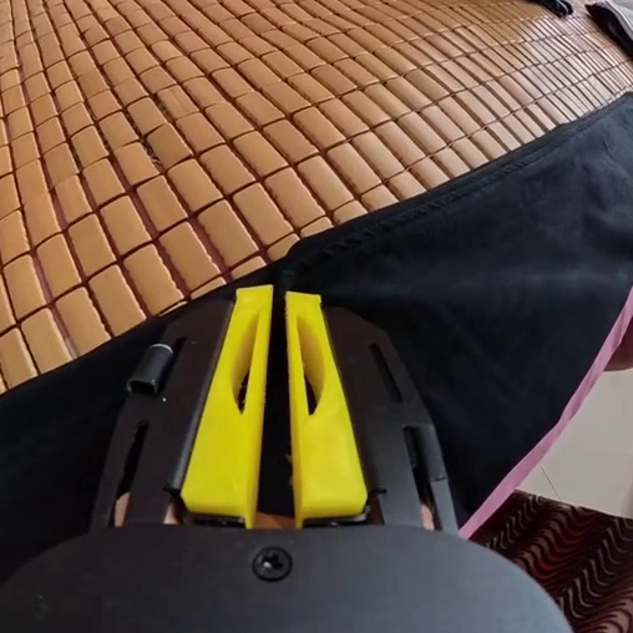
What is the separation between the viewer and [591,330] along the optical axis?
0.261 meters

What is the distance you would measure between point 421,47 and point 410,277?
1.082 feet

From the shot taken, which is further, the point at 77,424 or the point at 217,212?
the point at 217,212

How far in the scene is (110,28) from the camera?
0.302m

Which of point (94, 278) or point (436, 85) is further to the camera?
point (436, 85)

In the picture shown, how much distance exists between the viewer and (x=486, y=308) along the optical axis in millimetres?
243

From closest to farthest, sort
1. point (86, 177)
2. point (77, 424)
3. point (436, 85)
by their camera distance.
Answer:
point (77, 424) < point (86, 177) < point (436, 85)

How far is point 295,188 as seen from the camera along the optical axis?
10.46 inches

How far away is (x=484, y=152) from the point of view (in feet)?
1.022

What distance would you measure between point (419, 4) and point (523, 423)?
566mm

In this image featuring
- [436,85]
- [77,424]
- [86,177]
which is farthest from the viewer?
[436,85]

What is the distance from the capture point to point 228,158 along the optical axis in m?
0.263

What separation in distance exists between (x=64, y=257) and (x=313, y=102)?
0.261 meters

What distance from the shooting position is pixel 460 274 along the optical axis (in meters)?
0.248

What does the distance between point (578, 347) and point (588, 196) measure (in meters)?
0.173

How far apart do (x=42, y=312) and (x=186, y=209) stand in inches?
5.29

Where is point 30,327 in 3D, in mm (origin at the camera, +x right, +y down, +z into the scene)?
(-208, 12, 204)

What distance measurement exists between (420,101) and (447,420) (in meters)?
0.308

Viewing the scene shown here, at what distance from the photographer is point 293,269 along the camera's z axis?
23.4 centimetres

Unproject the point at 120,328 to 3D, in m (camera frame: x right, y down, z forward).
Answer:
(-0.135, 0.010, 0.219)

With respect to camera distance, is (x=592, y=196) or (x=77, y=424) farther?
(x=592, y=196)

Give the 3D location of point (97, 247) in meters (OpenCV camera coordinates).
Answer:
(-0.164, -0.050, 0.229)

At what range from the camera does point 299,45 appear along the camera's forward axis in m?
0.324
